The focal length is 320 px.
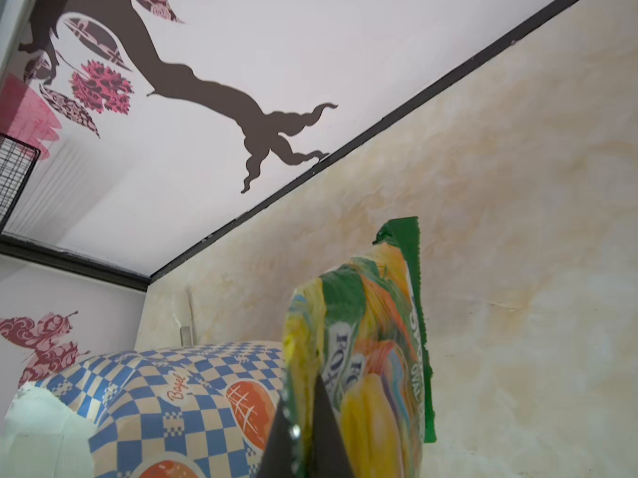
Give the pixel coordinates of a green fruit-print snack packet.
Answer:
(374, 358)

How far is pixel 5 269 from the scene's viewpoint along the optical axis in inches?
25.75

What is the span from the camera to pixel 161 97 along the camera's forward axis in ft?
1.470

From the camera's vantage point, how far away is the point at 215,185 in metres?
0.605

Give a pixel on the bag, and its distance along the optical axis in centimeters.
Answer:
(157, 398), 18.0 centimeters

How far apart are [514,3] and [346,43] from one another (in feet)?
0.696

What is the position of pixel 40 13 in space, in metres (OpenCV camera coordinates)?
(-0.329, -0.248, 0.340)

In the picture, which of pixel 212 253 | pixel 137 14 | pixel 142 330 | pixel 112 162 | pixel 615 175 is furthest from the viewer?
pixel 142 330

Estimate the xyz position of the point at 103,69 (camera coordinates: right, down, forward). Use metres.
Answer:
(-0.295, -0.217, 0.403)

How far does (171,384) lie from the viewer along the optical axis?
0.198 m

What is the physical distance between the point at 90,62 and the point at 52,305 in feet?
1.852

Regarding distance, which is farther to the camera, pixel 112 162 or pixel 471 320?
pixel 112 162

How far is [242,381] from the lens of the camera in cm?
23.4

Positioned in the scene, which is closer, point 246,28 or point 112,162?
point 246,28

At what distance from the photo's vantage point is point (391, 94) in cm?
47.6

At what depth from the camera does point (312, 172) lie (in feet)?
1.904

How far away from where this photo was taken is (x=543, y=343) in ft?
0.895

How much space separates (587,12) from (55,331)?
40.75 inches

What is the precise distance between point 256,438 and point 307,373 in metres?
0.151
